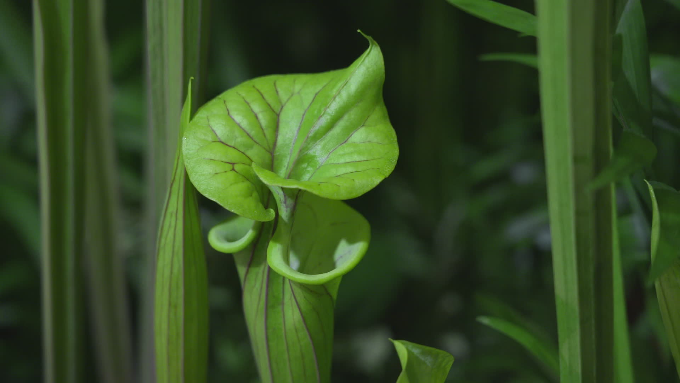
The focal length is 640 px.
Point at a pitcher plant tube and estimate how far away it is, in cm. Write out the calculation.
Pixel: (294, 198)
Opposite edges: (280, 381), (302, 76)
Size in the image = √((302 − 280)² + (381 − 76)²) = 306 px
True size ≈ 12.0 cm
Depth = focal length × true size ÷ size in the image = 640 × 12.0 ÷ 306 = 25.1 cm
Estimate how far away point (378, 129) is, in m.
0.236
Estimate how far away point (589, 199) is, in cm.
19.5
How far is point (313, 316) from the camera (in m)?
0.252
